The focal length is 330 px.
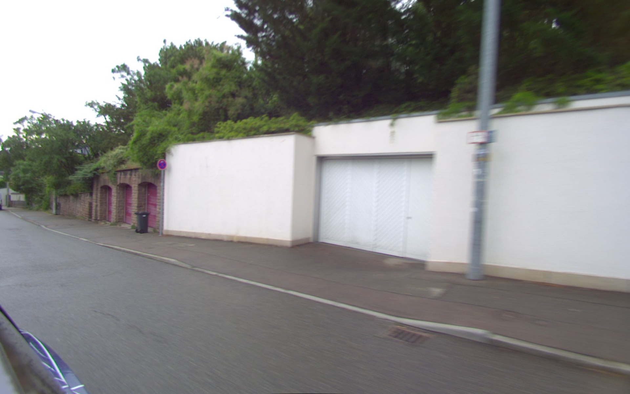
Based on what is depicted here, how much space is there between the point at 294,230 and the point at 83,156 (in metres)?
27.8

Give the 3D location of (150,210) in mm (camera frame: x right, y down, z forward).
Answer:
(-7883, 701, 16122)

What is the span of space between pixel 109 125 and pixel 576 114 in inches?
1201

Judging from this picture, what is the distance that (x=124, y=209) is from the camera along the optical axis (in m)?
18.6

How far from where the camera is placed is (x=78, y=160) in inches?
1110

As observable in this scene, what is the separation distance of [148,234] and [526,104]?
48.4ft

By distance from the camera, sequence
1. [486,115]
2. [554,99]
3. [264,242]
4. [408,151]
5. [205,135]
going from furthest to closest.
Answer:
[205,135] > [264,242] > [408,151] > [486,115] > [554,99]

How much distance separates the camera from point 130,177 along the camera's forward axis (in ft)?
55.1

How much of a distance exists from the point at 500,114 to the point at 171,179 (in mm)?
11671

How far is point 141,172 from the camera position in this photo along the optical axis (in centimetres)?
1575

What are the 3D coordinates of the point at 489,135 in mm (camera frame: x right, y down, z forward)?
(2990, -978, 5451)

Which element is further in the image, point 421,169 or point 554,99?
point 421,169

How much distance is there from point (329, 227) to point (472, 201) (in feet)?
14.2

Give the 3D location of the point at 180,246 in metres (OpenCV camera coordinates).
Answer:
(-4.15, 1.57, 10.50)

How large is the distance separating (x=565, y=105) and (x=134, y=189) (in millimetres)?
17107

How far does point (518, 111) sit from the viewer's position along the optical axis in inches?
238

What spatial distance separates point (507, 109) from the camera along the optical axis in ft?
20.3

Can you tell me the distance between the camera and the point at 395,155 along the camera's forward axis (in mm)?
8047

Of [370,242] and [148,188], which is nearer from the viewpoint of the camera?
[370,242]

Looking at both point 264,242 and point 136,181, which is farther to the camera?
point 136,181

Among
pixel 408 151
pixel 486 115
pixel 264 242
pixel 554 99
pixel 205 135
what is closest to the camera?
pixel 554 99

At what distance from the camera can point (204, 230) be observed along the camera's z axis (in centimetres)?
1167

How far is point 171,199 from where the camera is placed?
13.2m
